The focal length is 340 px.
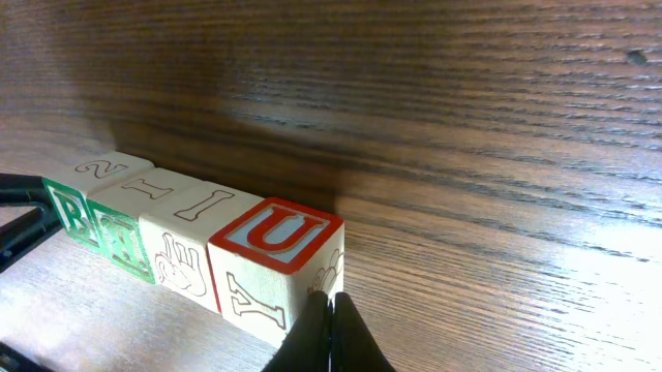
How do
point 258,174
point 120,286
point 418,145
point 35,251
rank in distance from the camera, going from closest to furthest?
point 418,145
point 258,174
point 120,286
point 35,251

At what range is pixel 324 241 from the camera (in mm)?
97

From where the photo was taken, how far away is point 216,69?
0.113m

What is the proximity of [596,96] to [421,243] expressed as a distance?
0.059 meters

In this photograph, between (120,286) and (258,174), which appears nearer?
(258,174)

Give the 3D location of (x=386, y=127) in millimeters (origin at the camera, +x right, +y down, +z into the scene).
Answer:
(17, -16, 96)

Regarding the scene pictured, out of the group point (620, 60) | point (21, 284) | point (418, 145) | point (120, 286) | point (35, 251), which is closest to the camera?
point (620, 60)

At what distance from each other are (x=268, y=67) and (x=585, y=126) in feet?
0.282

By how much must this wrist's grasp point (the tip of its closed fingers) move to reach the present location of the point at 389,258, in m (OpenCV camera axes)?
(0.021, -0.010, 0.020)

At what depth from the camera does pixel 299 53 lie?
0.322ft

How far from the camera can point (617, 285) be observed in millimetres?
87

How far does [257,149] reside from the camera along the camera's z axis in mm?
120

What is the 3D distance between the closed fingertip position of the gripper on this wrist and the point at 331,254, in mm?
16

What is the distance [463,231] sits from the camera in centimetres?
9.9

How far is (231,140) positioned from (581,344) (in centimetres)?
13.0

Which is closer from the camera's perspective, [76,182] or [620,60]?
[620,60]

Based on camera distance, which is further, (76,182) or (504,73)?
(76,182)

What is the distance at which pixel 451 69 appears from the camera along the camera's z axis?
0.272ft

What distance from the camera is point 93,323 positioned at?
0.269 metres

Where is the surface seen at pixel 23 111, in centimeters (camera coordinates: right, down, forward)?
(-16.5, -4.0, 18.0)

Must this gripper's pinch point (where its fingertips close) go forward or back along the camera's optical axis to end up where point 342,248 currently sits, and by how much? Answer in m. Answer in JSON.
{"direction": "forward", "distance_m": 0.017}

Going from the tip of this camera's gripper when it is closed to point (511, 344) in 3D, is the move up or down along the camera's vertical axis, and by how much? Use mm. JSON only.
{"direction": "down", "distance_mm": 17}

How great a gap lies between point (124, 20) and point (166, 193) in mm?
66

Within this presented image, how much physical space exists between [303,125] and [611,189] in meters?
0.083

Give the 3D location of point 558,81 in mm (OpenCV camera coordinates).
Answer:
(52, -23, 75)

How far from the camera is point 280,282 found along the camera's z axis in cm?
8.7
